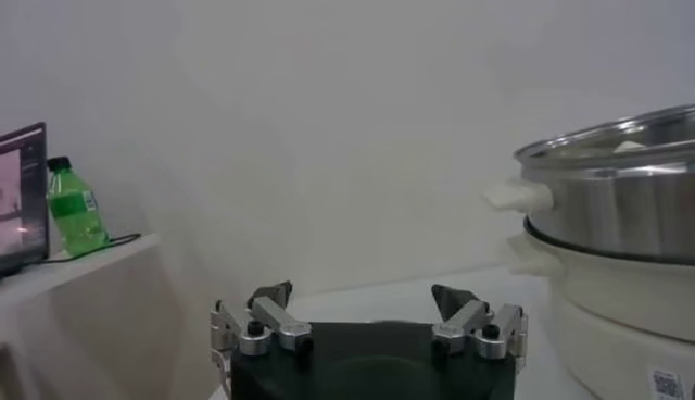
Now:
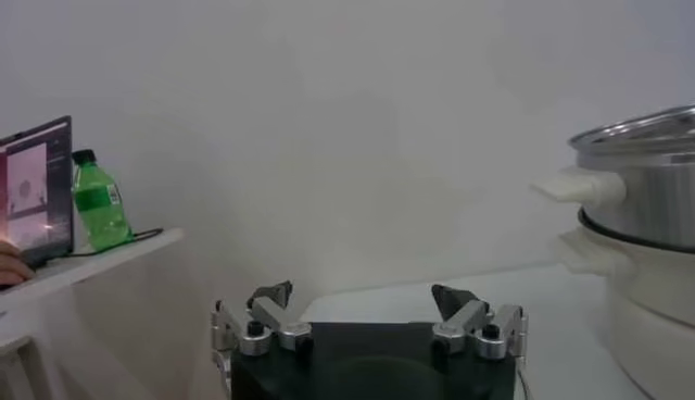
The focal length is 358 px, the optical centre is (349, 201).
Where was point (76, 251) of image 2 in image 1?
[51, 257]
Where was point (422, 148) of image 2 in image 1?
[392, 154]
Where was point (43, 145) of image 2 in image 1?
[17, 151]
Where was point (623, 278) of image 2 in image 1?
[556, 278]
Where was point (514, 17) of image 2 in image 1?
[475, 32]
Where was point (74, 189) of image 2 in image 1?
[49, 196]
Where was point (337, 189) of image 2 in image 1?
[311, 194]
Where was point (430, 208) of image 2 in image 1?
[400, 211]
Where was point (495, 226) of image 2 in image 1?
[461, 228]
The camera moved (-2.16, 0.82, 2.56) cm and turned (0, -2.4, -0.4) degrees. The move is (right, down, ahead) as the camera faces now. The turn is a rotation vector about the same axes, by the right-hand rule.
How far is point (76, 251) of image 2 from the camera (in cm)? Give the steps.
Match in image 1: (51, 257)
Lens distortion: small
Corrected for the turn = (51, 257) rotated by (0, 2.4, 0.4) degrees = (75, 253)
Disparity in y = 253 - 251 = 2 px, too small to triangulate
Depth ≈ 61.1 cm
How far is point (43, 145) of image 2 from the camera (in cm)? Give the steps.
Match in image 1: (17, 151)
Lens distortion: small
Corrected for the turn = (17, 151) rotated by (0, 2.4, 0.4) degrees = (44, 151)
Disparity in y = 151 - 145 = 6 px, too small to triangulate
Depth ≈ 67.5 cm
